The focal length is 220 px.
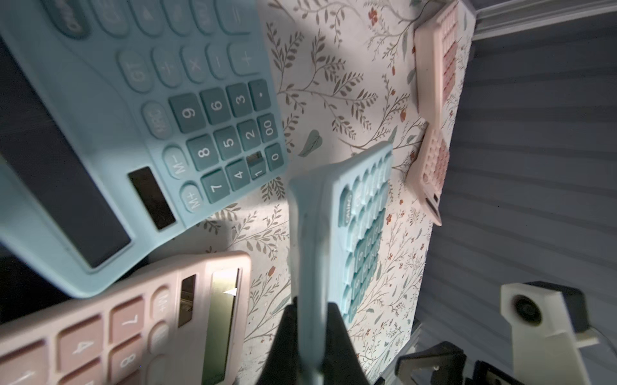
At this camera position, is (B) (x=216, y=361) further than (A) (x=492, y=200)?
No

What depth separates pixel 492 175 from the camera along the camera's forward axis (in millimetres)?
474

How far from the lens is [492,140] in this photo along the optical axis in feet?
1.529

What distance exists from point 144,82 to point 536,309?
0.304 m

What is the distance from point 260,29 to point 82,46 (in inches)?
3.75

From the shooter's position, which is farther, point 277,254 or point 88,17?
point 277,254

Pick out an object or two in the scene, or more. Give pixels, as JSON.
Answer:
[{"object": "pale blue plastic calculator", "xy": [313, 246]}]

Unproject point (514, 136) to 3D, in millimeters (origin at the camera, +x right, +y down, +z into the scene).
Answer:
(420, -106, 439)

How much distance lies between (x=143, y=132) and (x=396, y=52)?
0.914 feet

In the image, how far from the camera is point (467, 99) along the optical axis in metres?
0.489

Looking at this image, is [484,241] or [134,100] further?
[484,241]

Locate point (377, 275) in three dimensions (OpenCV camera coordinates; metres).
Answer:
(0.120, 0.134, 0.373)

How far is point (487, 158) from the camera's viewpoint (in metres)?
0.477

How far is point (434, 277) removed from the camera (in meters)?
0.597

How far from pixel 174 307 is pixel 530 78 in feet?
2.093

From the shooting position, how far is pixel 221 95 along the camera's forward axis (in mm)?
132

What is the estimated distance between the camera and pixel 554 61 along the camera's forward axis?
0.387m

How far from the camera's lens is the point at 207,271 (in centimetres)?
14.5
